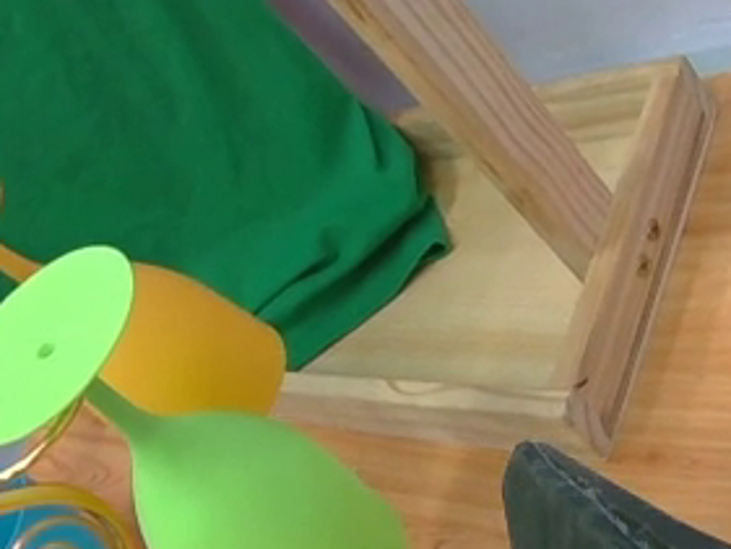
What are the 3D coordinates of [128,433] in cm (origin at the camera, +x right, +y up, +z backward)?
(-8.0, -5.3, -33.2)

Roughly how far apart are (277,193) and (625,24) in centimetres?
26.5

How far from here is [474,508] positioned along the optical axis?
0.589 m

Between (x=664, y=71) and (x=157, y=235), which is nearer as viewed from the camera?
(x=664, y=71)

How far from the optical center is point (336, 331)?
73.8cm

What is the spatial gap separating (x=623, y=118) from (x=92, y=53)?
34.4 cm

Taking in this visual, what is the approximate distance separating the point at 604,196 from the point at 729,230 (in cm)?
7.4

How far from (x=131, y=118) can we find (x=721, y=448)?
1.398 feet

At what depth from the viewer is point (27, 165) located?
678mm

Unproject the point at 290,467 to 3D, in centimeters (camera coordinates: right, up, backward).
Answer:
(-2.7, -6.8, -35.4)

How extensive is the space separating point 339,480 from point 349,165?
0.407m

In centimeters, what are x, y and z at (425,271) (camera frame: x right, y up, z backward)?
(4.0, 0.1, -72.3)

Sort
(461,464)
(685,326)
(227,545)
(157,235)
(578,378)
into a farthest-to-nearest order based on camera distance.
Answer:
(157,235) → (461,464) → (685,326) → (578,378) → (227,545)

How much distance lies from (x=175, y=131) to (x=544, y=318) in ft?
0.936

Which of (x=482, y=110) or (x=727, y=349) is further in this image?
(x=727, y=349)

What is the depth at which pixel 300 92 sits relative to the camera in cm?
72.2

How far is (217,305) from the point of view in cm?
46.5

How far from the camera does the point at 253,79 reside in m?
0.709

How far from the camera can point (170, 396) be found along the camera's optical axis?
42.6cm

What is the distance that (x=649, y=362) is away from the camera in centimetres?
57.7

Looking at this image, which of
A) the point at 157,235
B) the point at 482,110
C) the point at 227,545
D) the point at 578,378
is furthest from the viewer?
the point at 157,235

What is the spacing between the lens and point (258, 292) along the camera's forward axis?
758mm

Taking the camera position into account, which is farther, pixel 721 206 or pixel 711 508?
pixel 721 206
